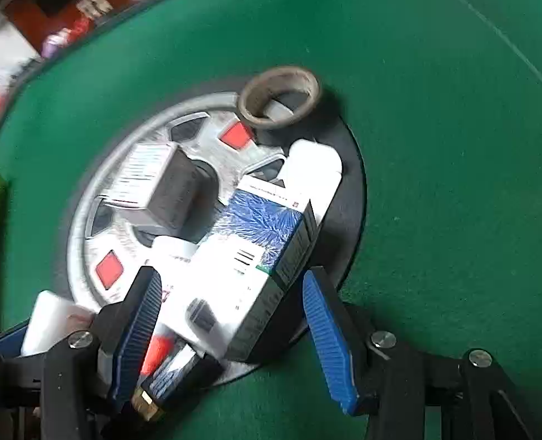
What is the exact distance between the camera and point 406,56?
8.23 inches

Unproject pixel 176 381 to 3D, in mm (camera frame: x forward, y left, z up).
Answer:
(139, 41, -74)

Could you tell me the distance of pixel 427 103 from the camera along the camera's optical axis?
186mm

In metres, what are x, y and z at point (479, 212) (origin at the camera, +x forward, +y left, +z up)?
(0.147, -0.104, 0.001)

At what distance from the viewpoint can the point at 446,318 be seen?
13.2 centimetres

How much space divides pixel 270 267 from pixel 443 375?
3.06 inches

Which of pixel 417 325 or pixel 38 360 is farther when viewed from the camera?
pixel 417 325

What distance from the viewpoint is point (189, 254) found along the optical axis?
0.161m

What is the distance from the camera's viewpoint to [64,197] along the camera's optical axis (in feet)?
0.863

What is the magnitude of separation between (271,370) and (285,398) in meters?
0.015

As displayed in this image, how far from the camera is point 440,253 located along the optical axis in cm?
14.6

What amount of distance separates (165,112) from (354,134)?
159 millimetres

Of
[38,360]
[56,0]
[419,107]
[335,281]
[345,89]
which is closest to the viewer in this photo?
[38,360]

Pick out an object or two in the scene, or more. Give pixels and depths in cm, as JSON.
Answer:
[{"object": "blue-and-white box", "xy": [264, 247], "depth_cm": 13.7}]

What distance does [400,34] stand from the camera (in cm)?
22.2

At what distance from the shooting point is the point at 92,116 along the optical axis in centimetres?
31.3

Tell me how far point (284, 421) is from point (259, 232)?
0.086 metres

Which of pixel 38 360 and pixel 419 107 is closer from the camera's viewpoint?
pixel 38 360
